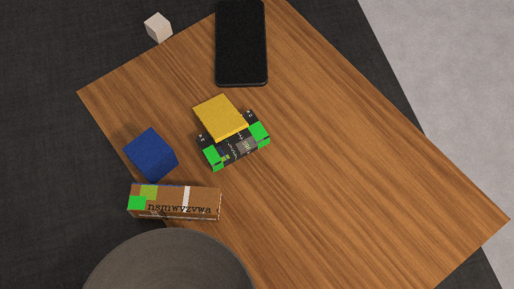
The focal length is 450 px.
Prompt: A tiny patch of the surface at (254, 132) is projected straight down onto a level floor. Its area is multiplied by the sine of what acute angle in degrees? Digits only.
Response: 90

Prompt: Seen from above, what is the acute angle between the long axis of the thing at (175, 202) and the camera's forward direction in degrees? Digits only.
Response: 85

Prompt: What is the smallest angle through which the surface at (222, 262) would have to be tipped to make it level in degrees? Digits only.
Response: 51

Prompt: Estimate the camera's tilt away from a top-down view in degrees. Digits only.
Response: 26

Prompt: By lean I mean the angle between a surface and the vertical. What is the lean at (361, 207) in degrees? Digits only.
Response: 90

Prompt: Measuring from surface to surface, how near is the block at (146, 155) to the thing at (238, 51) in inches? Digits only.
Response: 4

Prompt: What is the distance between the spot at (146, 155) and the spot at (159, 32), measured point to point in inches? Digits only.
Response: 8

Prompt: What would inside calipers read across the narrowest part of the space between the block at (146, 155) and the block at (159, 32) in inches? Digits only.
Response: 6

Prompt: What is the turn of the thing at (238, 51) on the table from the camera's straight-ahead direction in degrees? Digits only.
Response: 1

